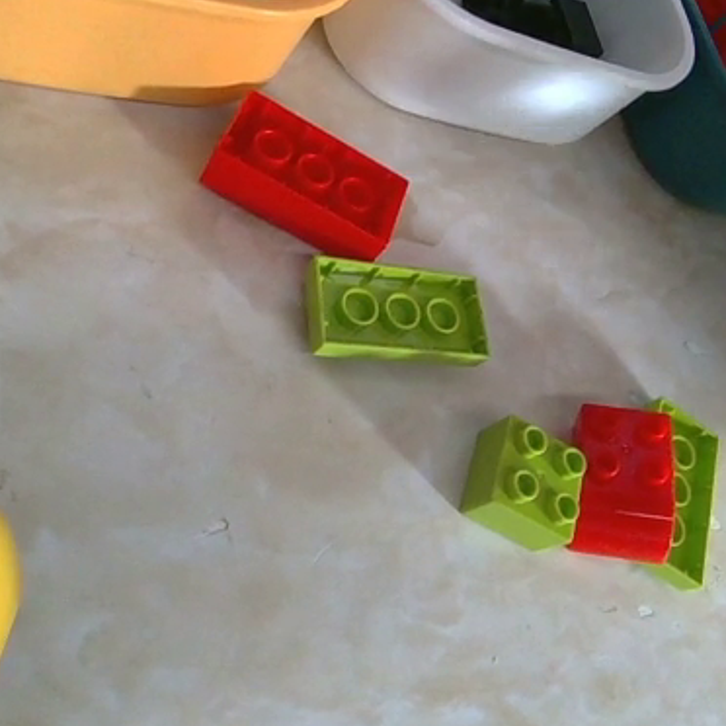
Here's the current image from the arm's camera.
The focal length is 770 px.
Ranking the objects by how close they appear to the image's bottom edge, closest first, does the green brick at (401, 311) rank above the red brick at (303, 172)?
1. yes
2. no
Answer:
1.
If this photo were flipped upside down, would the red brick at (303, 172) appear below the green brick at (401, 311)?
1. no
2. yes
Answer:
2.
